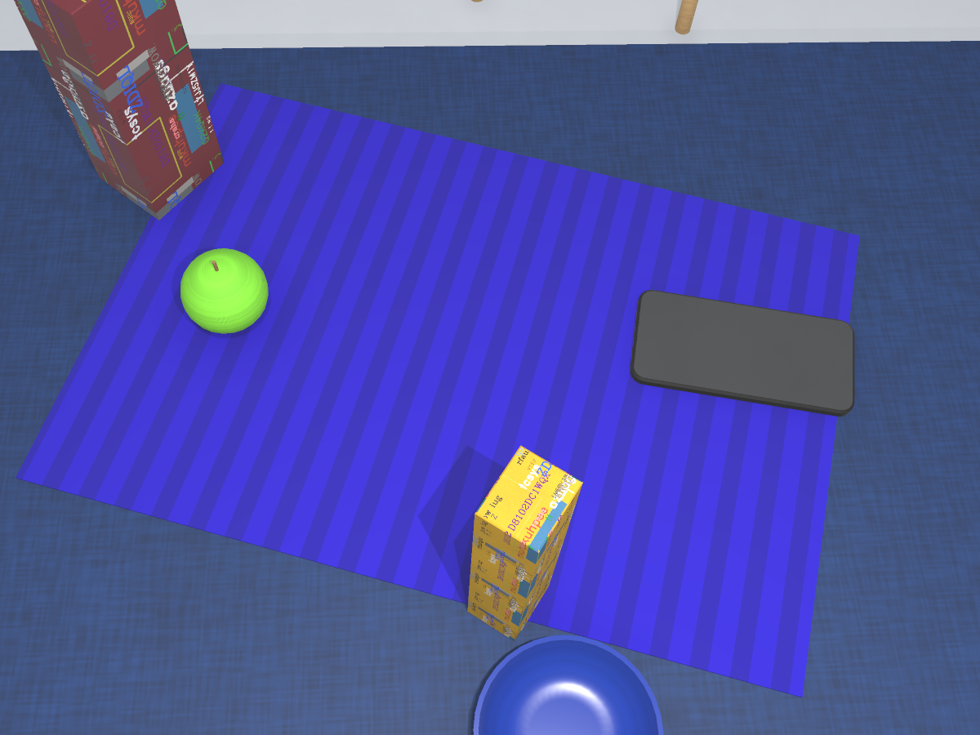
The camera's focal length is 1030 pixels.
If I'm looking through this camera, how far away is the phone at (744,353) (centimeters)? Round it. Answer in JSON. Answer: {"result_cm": 75}
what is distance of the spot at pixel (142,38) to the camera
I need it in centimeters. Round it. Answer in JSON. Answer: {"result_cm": 66}
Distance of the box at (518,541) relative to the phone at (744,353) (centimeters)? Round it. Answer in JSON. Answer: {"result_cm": 32}
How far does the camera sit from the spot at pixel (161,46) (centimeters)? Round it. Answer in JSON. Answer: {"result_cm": 68}
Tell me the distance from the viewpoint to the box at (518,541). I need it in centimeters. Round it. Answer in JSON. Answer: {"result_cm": 49}
